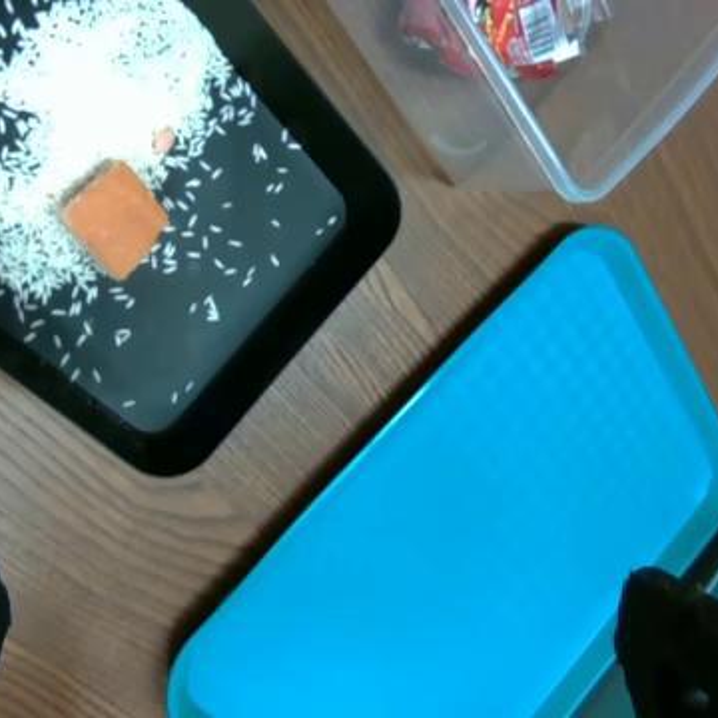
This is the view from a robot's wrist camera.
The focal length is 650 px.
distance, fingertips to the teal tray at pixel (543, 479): 39.6 cm.
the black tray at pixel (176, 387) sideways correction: Left by 7.0 cm.
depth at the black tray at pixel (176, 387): 33.4 cm.
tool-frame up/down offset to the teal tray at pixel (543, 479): Down by 20.2 cm.
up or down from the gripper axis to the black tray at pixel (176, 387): Down.
